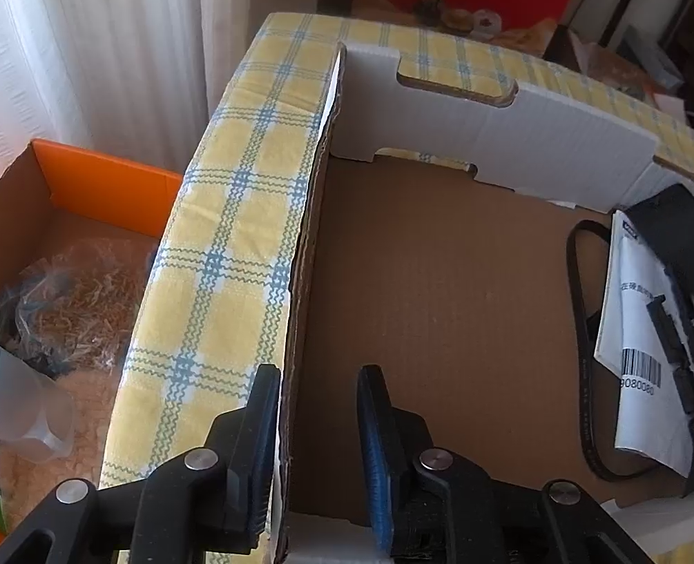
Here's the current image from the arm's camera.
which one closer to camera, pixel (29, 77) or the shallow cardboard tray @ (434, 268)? The shallow cardboard tray @ (434, 268).
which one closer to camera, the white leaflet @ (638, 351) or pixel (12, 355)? The white leaflet @ (638, 351).
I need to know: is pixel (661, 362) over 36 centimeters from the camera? No.
